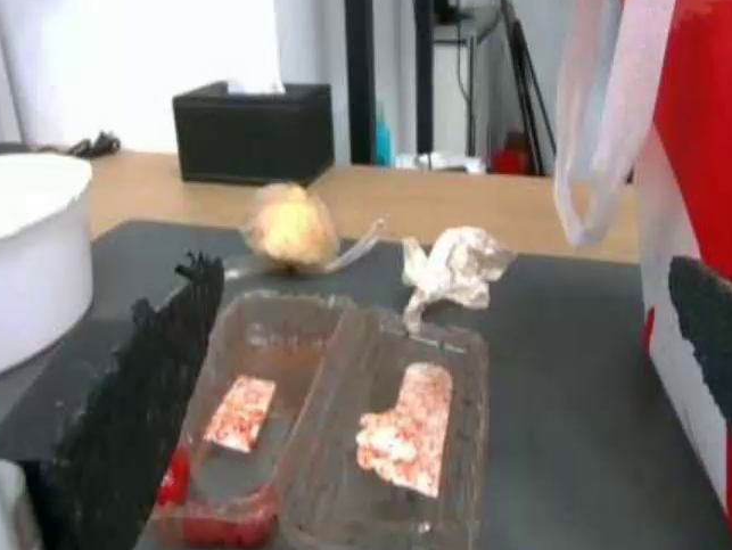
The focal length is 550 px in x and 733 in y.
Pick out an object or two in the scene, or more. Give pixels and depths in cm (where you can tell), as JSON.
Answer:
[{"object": "looped strap", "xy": [643, 43], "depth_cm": 21.4}, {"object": "crumpled white tissue", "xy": [454, 268], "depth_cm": 50.4}, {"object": "clear two-part plastic tray", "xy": [352, 435]}]

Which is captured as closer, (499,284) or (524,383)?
(524,383)

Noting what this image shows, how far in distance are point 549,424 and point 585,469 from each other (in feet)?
0.135

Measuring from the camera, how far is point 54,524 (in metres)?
0.075

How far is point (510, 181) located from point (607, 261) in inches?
9.77

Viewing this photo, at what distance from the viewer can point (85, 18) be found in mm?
989

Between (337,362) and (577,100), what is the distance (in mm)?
211

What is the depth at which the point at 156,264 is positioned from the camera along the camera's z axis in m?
0.618

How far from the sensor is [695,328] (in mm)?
110

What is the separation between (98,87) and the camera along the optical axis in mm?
1023

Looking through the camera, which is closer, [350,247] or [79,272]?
[79,272]

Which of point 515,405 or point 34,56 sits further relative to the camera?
point 34,56

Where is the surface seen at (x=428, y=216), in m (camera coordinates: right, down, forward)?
(0.080, -0.055, 0.696)

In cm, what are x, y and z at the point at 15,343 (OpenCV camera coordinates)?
(-27.3, 4.0, 45.6)

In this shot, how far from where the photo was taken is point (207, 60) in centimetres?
93.7

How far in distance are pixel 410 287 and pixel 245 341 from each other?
0.165 meters

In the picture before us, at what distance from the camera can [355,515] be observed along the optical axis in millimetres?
323

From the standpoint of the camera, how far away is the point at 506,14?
2614 millimetres
